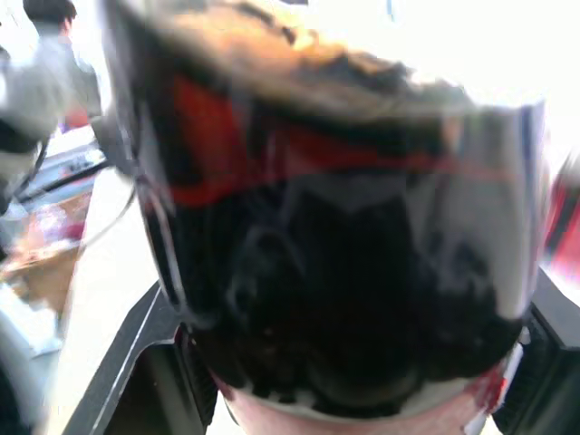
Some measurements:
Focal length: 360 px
<question>Could you estimate how far the point at (86, 401) is from the camera? Answer in cm.</question>
<answer>5.6 cm</answer>
<question>Measure the straight-line distance from the point at (546, 298) to the point at (207, 410). Answer in cm.</question>
<answer>6.8 cm</answer>
<question>How far would I have to move to get from the point at (215, 372) to the point at (36, 146) in a straight line? Answer in cm.</question>
<answer>31.2 cm</answer>
<question>Tell me if the point at (215, 372) is nearer to the camera than 4 cm. (yes/no)</question>
<answer>No</answer>
<question>Depth estimate for the point at (207, 410), please. Answer in cm.</question>
<answer>7.1 cm</answer>
<question>Of the two, the point at (546, 298) and the point at (36, 146), which one is farther back?</question>
<answer>The point at (36, 146)</answer>
<question>I'd like the distance from the camera to the point at (501, 413). Answer in cm.</question>
<answer>6.5 cm</answer>
<question>In this image, is the point at (167, 370) over 10 cm away from the camera? (yes/no)</question>
<answer>No</answer>
